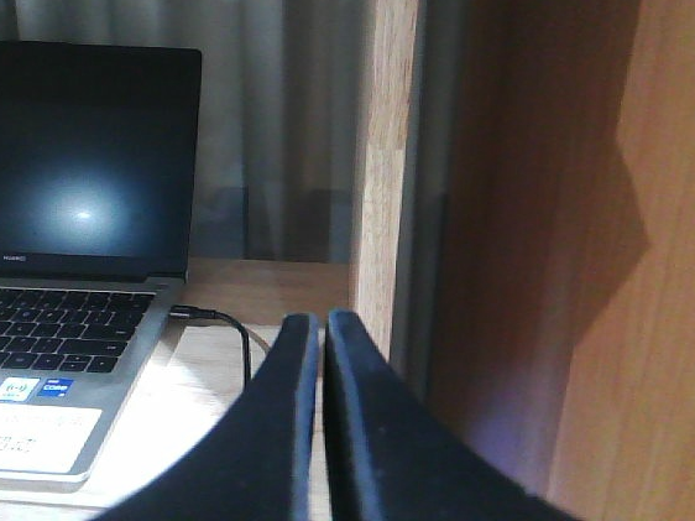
Lining the jaws up with the white label at (16, 434) requires a translation of 17 cm to the left and 18 cm down.
